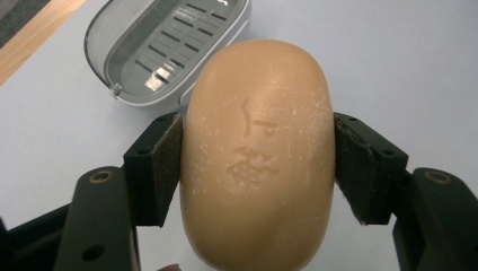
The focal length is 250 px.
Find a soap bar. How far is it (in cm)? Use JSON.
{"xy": [257, 155], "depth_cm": 8.0}
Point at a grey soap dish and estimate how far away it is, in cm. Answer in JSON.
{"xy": [153, 38], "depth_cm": 20.1}
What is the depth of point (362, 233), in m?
0.18
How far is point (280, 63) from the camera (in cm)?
9.1
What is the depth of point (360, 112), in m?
0.20
